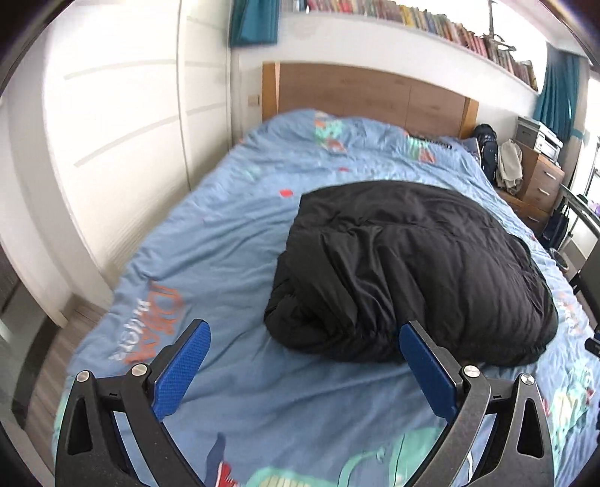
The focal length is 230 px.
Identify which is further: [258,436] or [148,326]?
[148,326]

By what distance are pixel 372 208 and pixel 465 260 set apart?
0.168m

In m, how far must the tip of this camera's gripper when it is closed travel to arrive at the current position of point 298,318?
0.128

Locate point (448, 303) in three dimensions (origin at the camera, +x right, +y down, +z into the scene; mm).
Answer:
(171, 58, 232)

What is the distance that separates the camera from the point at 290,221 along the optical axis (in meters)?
0.541

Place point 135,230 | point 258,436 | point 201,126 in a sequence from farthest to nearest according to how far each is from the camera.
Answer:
point 201,126
point 135,230
point 258,436

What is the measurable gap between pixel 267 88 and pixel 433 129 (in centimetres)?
119.1

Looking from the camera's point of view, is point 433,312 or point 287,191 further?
point 287,191

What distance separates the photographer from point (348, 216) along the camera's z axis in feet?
1.152

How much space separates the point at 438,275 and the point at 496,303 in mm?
101

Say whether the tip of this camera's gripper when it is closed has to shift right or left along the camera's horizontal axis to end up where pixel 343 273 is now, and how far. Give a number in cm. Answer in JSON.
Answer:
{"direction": "right", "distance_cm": 4.2}

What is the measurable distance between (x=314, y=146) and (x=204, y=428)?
1.117 m

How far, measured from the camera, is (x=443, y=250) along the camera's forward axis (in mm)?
260

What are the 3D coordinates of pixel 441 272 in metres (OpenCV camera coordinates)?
(0.167, 0.022, 0.245)

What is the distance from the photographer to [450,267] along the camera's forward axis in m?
0.245

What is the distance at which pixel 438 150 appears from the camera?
1061mm

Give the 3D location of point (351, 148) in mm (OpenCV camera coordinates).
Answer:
(236, -538, 1060)

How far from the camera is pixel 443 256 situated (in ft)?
0.837

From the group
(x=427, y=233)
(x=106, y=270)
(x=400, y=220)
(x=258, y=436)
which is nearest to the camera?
(x=258, y=436)

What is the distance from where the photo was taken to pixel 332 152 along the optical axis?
993 millimetres

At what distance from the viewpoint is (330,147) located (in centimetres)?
103.3

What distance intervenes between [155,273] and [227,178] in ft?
1.451

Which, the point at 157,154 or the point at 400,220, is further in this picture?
the point at 157,154

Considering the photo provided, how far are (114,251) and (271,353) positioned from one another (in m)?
0.733

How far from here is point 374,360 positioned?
0.852ft

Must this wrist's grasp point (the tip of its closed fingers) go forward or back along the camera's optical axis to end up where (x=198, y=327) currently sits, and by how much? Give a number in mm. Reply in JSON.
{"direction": "back", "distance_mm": 35}

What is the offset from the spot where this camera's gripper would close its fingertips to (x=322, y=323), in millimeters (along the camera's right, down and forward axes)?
(20, 40, 112)
